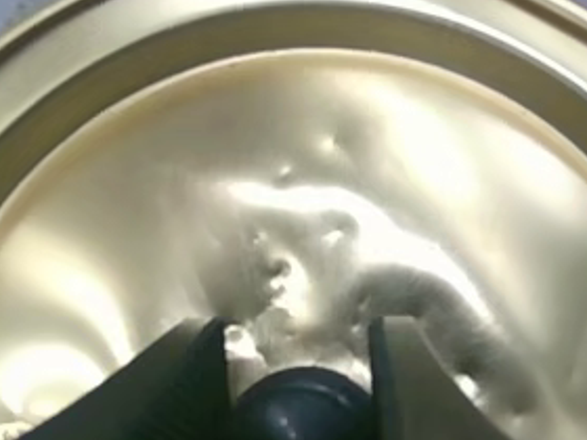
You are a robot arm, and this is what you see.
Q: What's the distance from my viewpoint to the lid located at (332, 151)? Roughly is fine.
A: 0.14 meters
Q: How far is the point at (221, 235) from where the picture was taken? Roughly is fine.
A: 0.14 meters
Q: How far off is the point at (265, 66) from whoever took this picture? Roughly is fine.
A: 0.14 meters
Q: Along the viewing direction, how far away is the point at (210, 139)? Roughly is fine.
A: 0.14 meters
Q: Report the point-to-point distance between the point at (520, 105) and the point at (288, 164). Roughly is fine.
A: 0.04 meters
